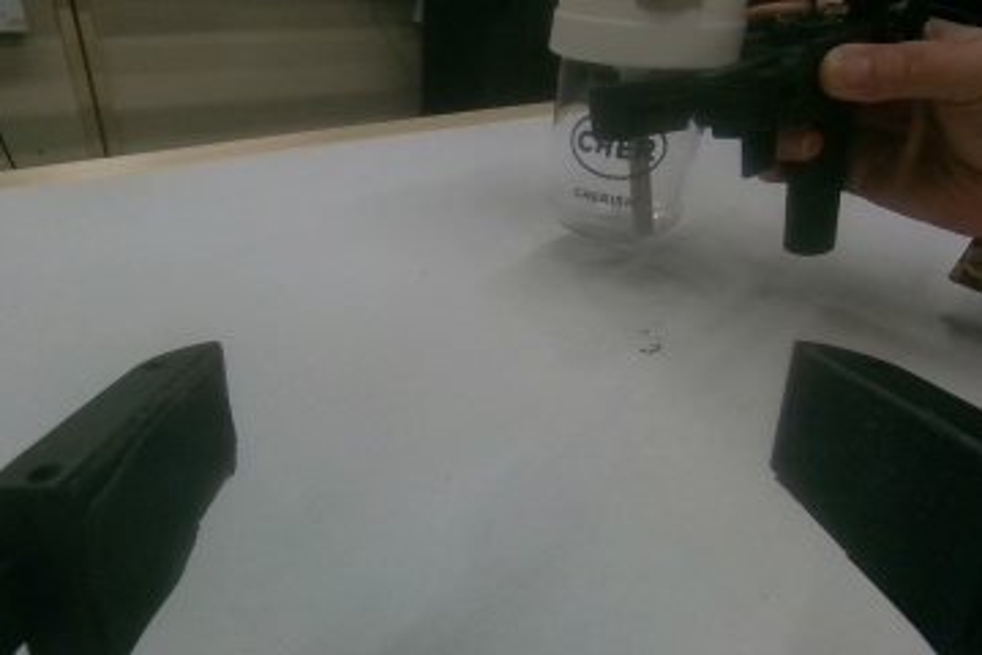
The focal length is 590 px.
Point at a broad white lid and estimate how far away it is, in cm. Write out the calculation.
Pixel: (620, 34)
Edge pixels: (552, 34), (740, 34)
Span in pixels = 740 − 552 = 188 px
Real span ≈ 7.8 cm
Depth = focal length × real span ÷ span in pixels = 590 × 7.8 ÷ 188 = 24.5 cm
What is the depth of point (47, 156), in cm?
127.9
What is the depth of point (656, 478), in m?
0.197
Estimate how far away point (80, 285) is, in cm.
26.5
